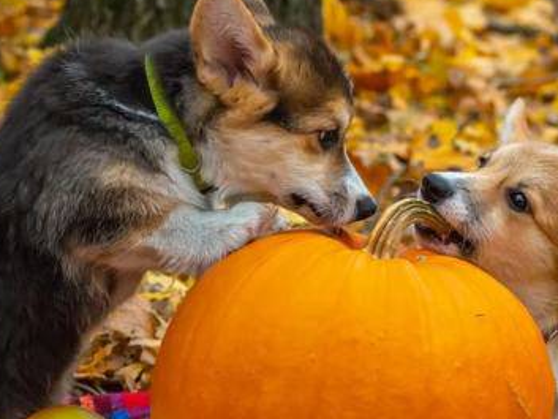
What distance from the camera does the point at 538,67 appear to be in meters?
7.72

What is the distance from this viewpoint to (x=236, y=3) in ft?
11.3

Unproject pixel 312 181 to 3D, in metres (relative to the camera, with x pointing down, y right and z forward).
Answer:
(-0.09, 0.11, 3.74)

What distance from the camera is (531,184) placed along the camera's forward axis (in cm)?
411

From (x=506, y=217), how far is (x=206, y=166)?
1.14 meters

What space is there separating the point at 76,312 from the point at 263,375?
3.02 feet

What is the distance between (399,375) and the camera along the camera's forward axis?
2.93 m

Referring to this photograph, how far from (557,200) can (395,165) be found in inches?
71.4

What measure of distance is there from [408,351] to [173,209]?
3.14 feet

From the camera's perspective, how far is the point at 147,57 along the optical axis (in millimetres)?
3712

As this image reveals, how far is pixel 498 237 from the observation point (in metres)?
4.05

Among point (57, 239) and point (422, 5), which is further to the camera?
point (422, 5)

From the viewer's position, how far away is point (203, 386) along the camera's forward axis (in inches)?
121

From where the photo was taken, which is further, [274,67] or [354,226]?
[354,226]

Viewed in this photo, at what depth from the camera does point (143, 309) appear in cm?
476

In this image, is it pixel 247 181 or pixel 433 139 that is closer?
pixel 247 181

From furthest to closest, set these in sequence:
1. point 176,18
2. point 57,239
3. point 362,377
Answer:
1. point 176,18
2. point 57,239
3. point 362,377

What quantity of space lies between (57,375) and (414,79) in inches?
151

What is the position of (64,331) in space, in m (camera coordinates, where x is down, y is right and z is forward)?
(0.39, -0.69, 3.67)

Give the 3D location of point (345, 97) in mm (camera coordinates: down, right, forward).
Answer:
(-385, 229, 3883)

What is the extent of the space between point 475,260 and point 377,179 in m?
1.55

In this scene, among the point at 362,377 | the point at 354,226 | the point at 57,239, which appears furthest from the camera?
the point at 354,226

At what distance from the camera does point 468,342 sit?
9.87ft
